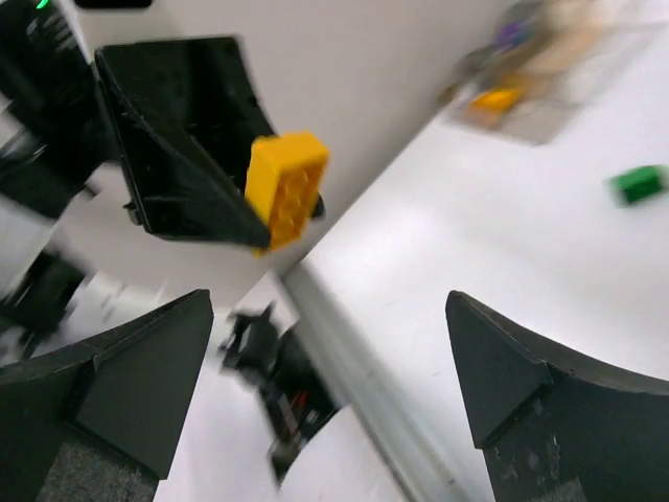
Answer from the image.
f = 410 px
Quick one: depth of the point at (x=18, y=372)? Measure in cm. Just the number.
7
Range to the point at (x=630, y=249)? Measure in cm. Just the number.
43
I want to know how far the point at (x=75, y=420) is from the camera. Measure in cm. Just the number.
8
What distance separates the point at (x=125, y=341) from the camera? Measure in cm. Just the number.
9
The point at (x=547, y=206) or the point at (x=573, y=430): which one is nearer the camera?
point at (x=573, y=430)
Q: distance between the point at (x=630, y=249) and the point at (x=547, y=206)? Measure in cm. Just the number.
12
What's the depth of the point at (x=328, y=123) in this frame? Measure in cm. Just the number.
79
